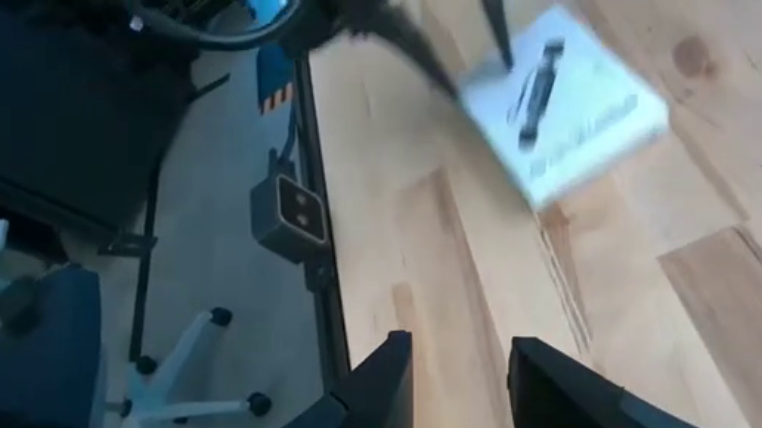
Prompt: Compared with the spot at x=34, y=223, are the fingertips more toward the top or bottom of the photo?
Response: bottom

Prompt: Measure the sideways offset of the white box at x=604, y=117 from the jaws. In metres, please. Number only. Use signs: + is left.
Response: -0.089

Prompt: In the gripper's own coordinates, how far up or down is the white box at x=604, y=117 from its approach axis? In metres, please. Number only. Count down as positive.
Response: -0.041

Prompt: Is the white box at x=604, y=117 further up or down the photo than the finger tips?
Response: up

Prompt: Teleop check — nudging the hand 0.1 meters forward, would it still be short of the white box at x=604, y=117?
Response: yes

